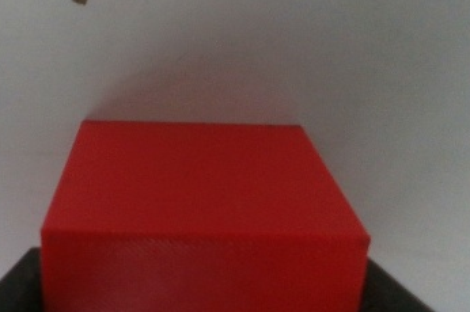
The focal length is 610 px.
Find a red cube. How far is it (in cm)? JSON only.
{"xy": [205, 240], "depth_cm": 9.7}
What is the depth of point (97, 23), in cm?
13.6
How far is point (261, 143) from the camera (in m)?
0.135
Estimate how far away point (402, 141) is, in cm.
14.6
